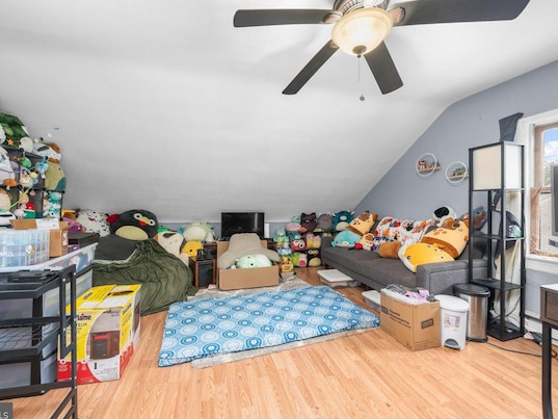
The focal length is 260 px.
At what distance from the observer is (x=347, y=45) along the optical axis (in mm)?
1277

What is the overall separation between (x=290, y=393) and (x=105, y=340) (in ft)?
3.97

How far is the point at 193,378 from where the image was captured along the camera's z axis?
1719 millimetres

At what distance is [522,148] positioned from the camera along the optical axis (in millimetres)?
2315

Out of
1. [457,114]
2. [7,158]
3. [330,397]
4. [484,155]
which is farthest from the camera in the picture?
[457,114]

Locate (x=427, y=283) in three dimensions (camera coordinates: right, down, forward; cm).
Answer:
(130, 65, 234)

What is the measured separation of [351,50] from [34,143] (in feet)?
9.92

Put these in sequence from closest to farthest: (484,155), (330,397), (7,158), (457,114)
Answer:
(330,397)
(7,158)
(484,155)
(457,114)

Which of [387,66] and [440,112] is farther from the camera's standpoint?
[440,112]

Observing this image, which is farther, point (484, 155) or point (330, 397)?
point (484, 155)

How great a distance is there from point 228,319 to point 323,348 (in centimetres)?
94

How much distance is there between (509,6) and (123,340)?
9.12 feet

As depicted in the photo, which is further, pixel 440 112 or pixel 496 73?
pixel 440 112

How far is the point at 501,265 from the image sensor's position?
2267 millimetres

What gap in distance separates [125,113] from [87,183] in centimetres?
143

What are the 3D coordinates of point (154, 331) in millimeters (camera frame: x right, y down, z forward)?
(-1113, 1077, 2318)

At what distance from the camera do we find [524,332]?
7.61 ft

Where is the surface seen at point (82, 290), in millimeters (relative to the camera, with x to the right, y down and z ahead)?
(-1626, 666, 2133)

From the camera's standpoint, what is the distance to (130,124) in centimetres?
268

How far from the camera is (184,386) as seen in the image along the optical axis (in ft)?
5.40

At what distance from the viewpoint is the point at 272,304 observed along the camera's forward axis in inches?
114

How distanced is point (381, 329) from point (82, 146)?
3.62 meters

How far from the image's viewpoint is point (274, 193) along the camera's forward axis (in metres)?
4.17
